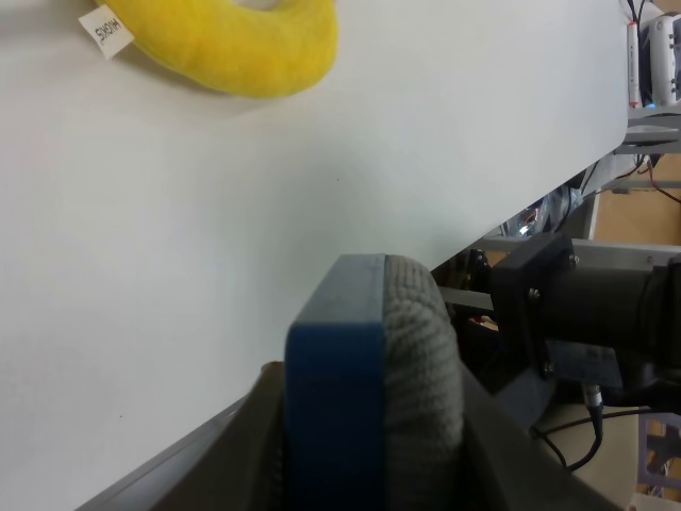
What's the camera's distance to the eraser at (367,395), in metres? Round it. About 0.08 metres.
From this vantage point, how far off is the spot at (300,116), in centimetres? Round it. 44 centimetres.
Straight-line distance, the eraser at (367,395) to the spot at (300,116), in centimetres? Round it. Best guess: 37 centimetres.
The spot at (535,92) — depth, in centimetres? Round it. The camera is 66 centimetres from the spot at (535,92).
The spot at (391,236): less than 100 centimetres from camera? yep
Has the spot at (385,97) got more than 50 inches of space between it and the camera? nope
